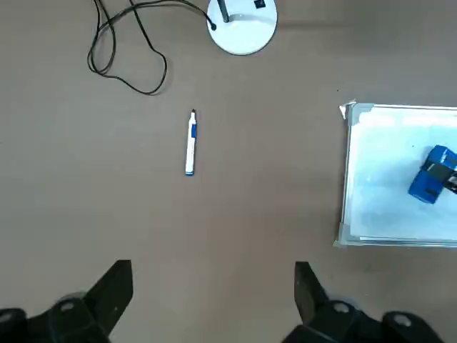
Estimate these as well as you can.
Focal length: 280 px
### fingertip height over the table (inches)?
17.0 inches

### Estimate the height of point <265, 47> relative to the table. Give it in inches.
0.0 inches

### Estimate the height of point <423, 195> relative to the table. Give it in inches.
1.1 inches

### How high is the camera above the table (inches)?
22.9 inches

